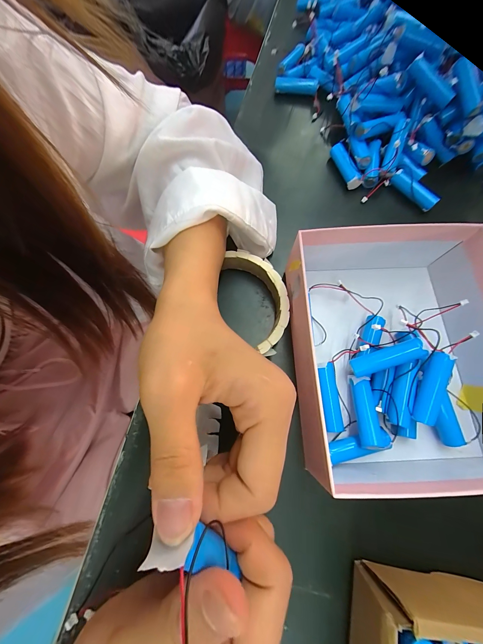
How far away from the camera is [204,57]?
0.571 metres

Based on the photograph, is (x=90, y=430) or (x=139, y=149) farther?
(x=90, y=430)

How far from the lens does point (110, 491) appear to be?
0.575 feet

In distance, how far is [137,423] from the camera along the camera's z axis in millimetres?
191

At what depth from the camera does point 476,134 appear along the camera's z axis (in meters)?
0.231

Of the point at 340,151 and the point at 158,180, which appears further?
the point at 340,151

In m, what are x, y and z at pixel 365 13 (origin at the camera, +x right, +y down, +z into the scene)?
(0.141, -0.351, 0.287)

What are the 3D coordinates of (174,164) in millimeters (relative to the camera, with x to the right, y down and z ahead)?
(-51, -120, 192)

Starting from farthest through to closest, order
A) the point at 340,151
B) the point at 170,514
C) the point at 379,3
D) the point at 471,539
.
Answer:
the point at 379,3 → the point at 340,151 → the point at 471,539 → the point at 170,514

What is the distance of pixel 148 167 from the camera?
0.643ft

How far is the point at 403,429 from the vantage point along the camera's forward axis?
0.578 ft

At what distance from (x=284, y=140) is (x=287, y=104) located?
0.157 ft

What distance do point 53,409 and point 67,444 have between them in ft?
0.210

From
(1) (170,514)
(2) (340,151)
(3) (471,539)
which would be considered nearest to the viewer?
(1) (170,514)

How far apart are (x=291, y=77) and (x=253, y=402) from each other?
37.2cm

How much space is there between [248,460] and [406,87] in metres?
0.354

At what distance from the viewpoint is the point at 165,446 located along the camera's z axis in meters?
0.089

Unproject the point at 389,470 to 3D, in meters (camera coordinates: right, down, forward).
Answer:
(0.112, 0.112, 0.190)

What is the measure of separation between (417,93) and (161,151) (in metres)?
0.259

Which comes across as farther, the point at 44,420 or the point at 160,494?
the point at 44,420

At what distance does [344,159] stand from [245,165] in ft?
0.391

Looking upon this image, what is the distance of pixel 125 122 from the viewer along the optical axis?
0.183 meters

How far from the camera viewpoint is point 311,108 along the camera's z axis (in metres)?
0.301
